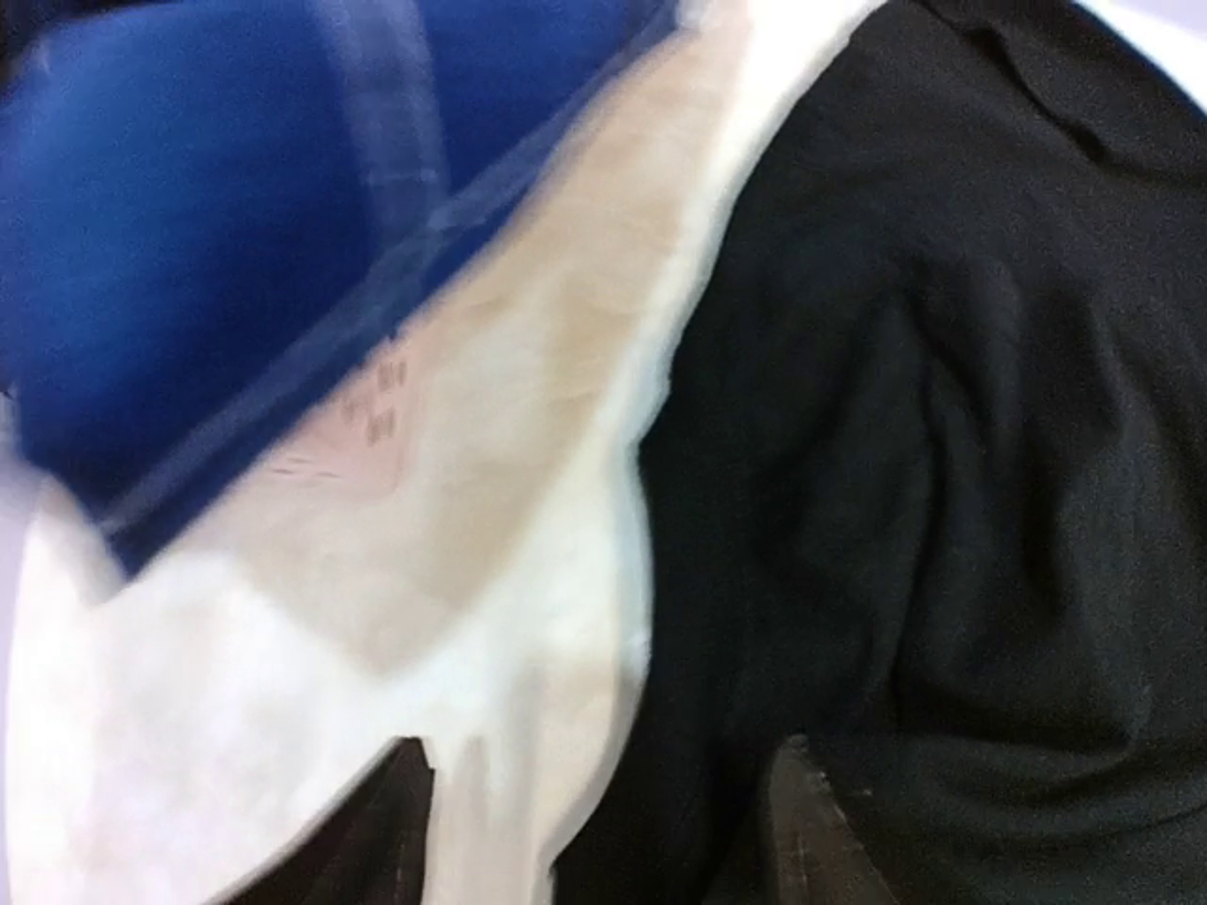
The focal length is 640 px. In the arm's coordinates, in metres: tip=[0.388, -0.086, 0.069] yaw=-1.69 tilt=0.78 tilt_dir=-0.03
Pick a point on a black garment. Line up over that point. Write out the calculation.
Black garment: at (925, 453)
Spot straight below the gripper: (622, 733)
Offset right in the image ≈ 0.086 m
Offset up in the image ≈ 0.072 m
Image right, in the arm's axes = (cos(yaw), sin(yaw)) = (cos(-1.69), sin(-1.69)) = (-0.119, -0.993)
Image up, in the arm's axes = (-sin(yaw), cos(yaw)) = (0.993, -0.119)
Move = offset right × image right + offset up × image up = 0.086 × (-0.119, -0.993) + 0.072 × (0.993, -0.119) = (0.061, -0.094) m
New position = tip + move = (0.388, -0.086) + (0.061, -0.094) = (0.449, -0.180) m
Distance to move = √(0.061² + (-0.094)²) = 0.112 m
Lined up before moving (within 0.02 m)? 0.112 ≥ 0.02, so no
